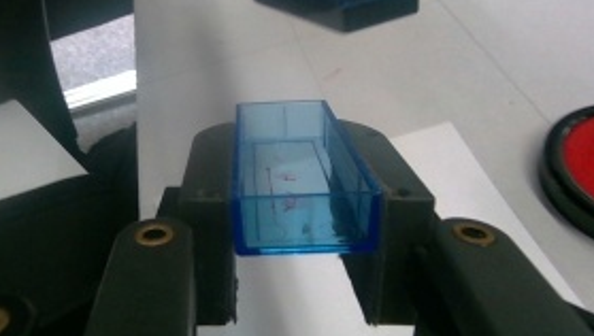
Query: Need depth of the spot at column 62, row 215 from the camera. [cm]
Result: Close to 24.4 centimeters.
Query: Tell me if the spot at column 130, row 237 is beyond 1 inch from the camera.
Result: Yes.
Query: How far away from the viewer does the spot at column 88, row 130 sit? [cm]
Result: 125.5 centimeters from the camera.
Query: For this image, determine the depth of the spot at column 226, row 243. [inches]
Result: The camera is 3.1 inches from the spot at column 226, row 243.
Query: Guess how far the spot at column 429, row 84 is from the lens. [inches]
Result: It's 9.9 inches away.
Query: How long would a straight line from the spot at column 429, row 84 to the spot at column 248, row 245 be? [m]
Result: The distance is about 0.198 meters.
